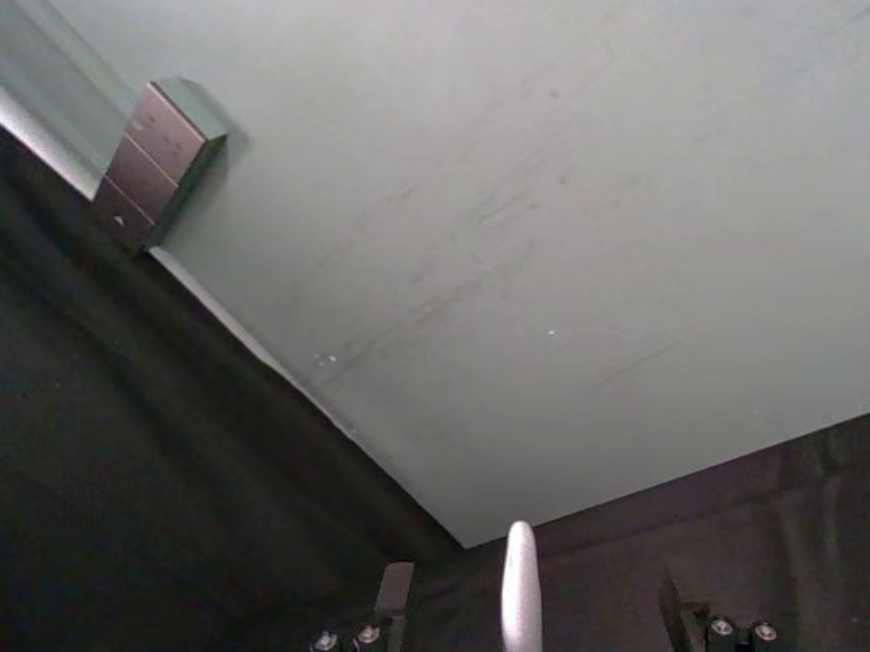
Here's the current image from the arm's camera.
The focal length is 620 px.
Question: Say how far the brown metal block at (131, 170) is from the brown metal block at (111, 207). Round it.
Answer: 9 cm

